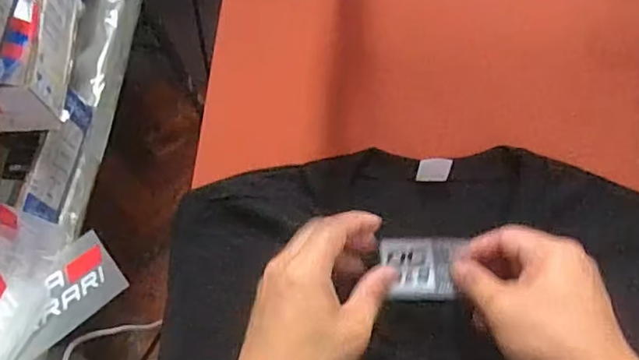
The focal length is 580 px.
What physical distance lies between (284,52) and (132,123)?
48.2cm

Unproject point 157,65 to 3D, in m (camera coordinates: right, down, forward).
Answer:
(-0.265, -0.188, 0.956)

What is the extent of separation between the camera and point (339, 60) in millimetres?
555

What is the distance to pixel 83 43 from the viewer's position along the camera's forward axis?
740mm

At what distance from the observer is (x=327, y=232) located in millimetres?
393

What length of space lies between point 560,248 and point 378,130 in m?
0.201

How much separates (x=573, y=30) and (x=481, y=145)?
0.561 ft

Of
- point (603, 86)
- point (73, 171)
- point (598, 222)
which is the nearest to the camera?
point (598, 222)

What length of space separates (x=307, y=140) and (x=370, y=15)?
145mm

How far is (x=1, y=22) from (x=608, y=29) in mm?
575

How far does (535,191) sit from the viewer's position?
0.494m

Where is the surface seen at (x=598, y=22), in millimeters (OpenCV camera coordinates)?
(274, -154, 574)

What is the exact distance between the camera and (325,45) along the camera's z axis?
0.562m

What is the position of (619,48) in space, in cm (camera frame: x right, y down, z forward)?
(28.6, -12.5, 55.6)

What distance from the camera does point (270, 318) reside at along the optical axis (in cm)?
36.8

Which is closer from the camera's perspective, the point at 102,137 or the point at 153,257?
the point at 102,137

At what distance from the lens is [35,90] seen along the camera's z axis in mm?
548

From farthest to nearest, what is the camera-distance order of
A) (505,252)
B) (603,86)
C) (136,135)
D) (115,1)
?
(136,135), (115,1), (603,86), (505,252)

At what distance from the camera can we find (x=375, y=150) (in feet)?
1.632

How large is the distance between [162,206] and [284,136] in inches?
21.06

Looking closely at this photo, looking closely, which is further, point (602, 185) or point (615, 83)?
point (615, 83)

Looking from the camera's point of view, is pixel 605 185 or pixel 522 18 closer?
pixel 605 185

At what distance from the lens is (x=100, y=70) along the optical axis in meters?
0.731
